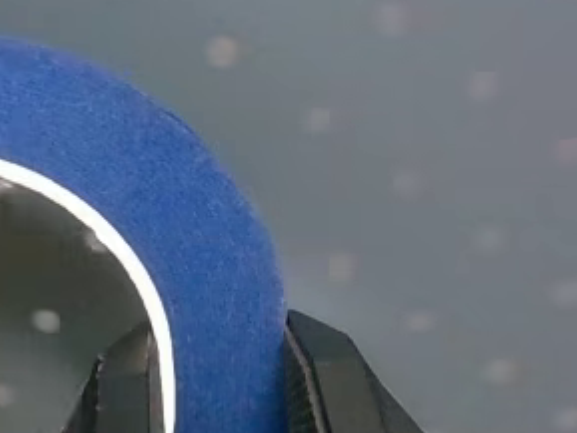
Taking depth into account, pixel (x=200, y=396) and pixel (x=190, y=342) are 0.8 centimetres apart.
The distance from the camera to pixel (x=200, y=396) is 11.6 centimetres.
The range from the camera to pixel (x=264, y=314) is 12.4 centimetres.
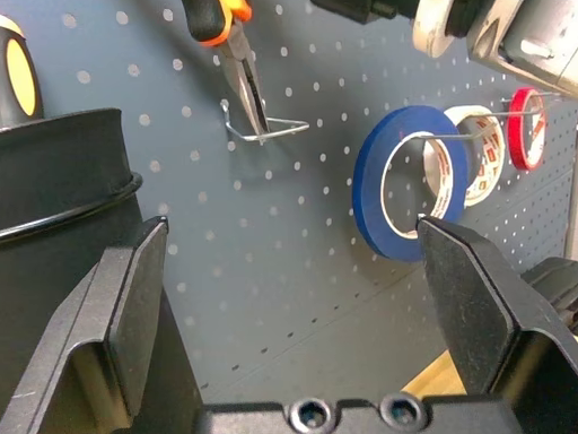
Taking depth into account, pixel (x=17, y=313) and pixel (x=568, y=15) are 22.2 centimetres apart.
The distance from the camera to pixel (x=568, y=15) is 17.6 centimetres.
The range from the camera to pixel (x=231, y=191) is 27.3 centimetres.
